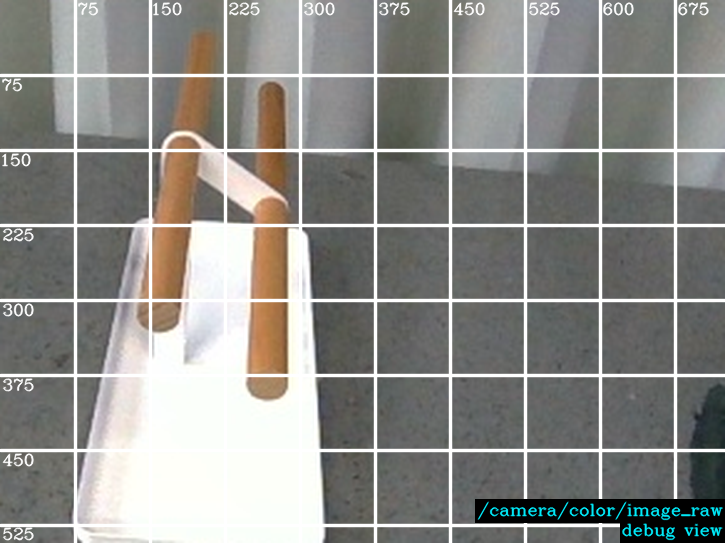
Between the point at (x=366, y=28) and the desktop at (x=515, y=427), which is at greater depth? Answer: The point at (x=366, y=28).
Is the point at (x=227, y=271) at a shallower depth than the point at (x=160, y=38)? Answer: Yes.
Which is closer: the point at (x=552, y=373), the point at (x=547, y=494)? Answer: The point at (x=547, y=494).
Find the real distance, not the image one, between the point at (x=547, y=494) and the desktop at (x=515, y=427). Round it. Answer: 0.04 metres.
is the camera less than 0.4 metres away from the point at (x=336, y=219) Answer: No.
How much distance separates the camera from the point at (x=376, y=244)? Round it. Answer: 0.64 metres.
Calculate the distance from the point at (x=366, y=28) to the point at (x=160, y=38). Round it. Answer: 0.14 metres.
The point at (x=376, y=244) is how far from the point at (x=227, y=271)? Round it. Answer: 0.10 metres.
